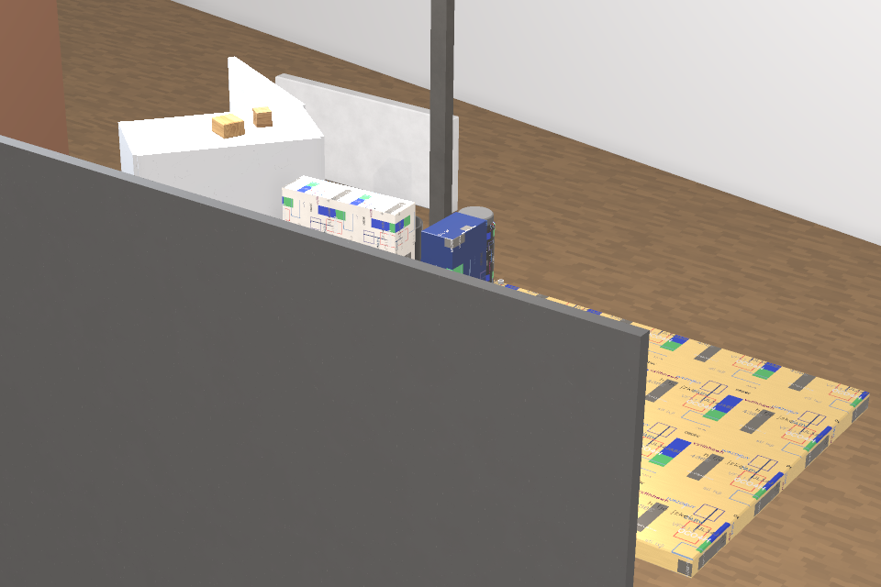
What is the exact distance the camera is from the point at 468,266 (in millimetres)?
2942

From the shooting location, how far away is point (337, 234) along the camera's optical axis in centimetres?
273.8

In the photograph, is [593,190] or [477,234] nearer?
[477,234]

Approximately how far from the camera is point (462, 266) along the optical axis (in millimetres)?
2926

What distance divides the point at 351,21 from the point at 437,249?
167.98 inches

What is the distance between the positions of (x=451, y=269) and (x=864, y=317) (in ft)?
8.234

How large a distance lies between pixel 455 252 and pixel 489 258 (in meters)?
0.154

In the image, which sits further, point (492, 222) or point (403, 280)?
point (492, 222)

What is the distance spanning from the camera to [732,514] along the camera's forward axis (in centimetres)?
246.1

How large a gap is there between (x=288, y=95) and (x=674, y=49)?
3076 mm

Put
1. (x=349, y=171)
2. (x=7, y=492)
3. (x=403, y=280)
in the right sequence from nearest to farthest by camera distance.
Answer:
(x=403, y=280) → (x=7, y=492) → (x=349, y=171)

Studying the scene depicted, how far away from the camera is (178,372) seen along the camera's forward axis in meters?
2.517

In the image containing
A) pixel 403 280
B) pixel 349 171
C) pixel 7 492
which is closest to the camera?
pixel 403 280

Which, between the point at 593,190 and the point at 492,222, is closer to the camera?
the point at 492,222

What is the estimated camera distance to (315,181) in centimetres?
278.2

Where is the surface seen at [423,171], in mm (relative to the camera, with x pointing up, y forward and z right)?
(382, 5762, -53)

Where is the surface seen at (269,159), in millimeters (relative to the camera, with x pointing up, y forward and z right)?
(209, 2878, -266)

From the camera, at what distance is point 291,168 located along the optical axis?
2896 millimetres

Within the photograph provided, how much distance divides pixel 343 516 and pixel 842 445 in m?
2.340

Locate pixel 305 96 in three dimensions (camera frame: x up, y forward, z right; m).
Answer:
(0.632, 5.943, -0.435)

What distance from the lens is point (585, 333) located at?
208.4 centimetres

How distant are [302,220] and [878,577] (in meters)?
1.816

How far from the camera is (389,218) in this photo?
2.676 metres
